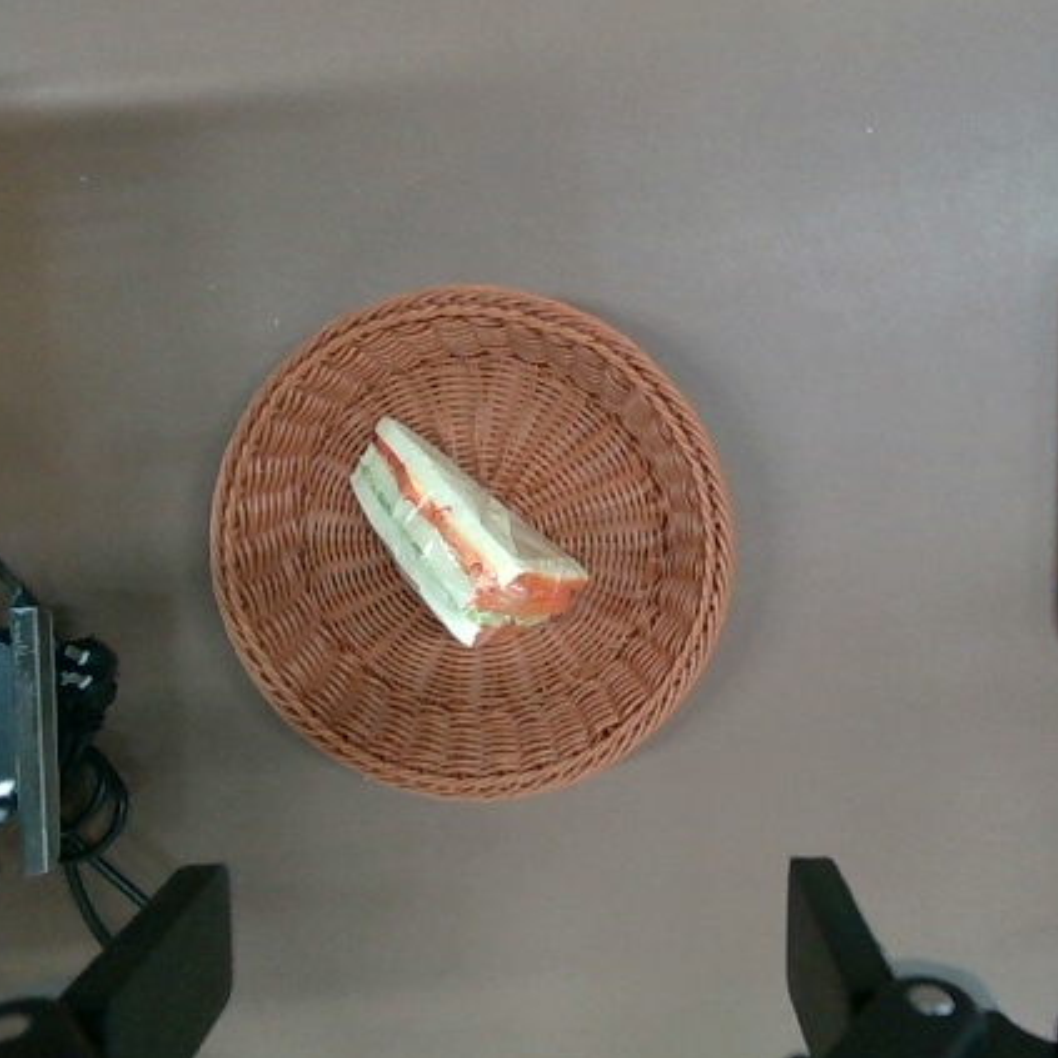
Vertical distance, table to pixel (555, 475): 0.018 meters.
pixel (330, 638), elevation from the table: 0.018 meters.
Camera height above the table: 0.591 meters.
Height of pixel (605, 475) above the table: 0.016 meters.
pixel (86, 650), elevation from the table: 0.018 meters.
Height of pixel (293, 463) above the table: 0.027 meters.
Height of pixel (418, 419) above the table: 0.018 meters.
